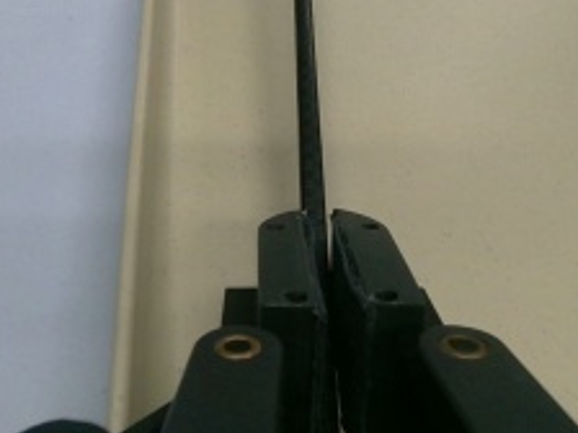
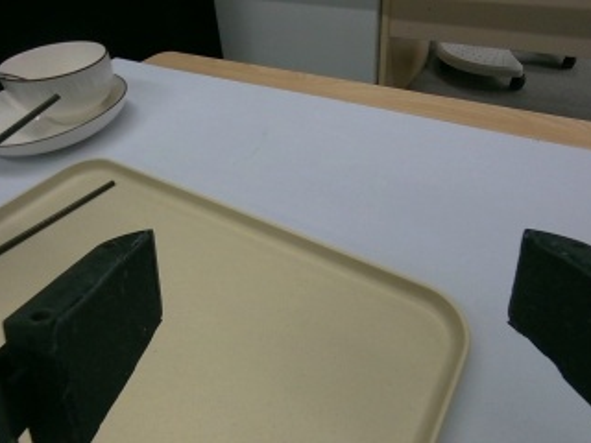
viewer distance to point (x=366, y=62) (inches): 56
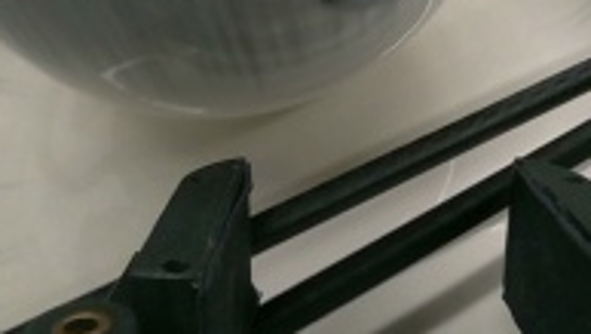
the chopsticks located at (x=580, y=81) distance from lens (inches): 5
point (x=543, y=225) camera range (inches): 3
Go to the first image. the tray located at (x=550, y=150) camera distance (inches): 6
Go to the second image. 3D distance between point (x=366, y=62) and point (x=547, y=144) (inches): 46
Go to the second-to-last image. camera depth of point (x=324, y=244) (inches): 11
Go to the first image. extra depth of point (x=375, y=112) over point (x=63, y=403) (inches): 2
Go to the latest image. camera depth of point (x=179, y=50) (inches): 4
